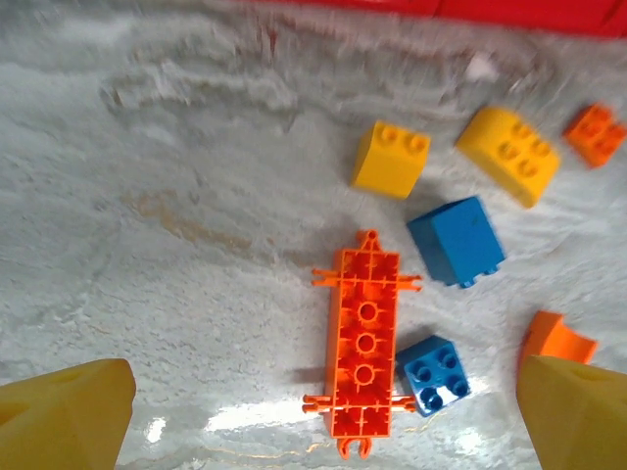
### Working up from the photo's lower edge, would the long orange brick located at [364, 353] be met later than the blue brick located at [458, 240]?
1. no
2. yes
1

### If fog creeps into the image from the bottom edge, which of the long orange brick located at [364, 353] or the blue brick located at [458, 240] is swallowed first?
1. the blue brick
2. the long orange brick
2

